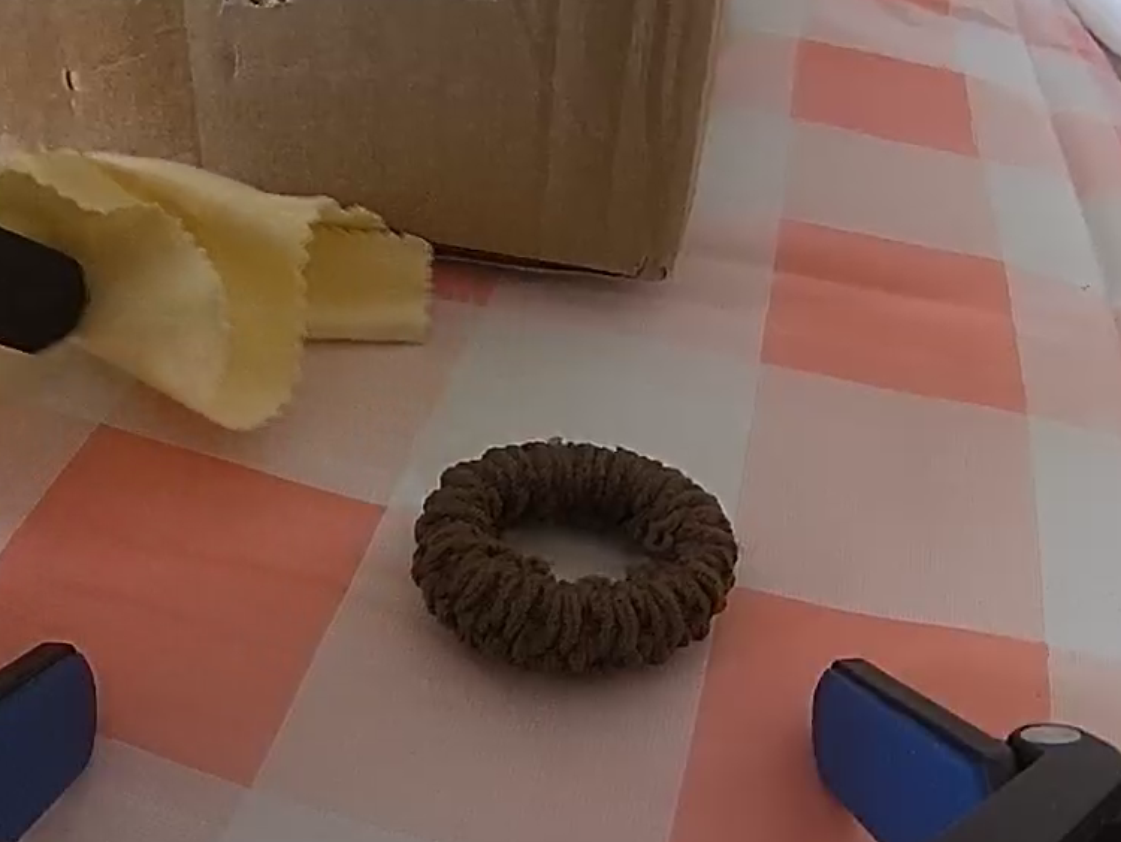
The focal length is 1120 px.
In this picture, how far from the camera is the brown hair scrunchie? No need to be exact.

15 centimetres

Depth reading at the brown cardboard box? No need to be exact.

19 centimetres

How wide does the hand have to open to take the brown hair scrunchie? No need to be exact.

5 centimetres

